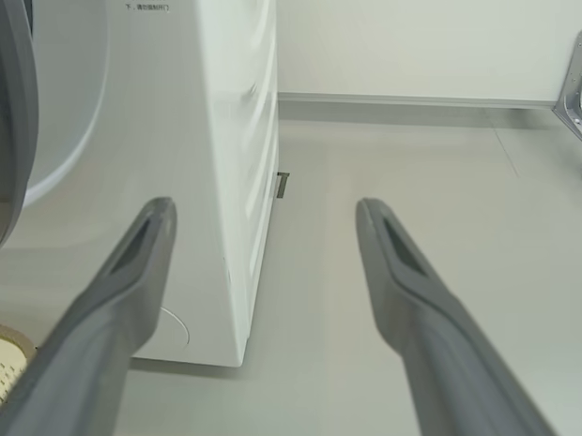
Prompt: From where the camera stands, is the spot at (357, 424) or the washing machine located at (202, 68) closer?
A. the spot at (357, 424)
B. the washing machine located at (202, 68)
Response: B

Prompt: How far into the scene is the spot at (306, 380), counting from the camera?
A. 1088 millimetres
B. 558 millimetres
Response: B

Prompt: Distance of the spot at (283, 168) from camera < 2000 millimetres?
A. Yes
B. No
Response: A

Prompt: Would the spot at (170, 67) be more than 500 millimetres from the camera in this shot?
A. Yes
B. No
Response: B

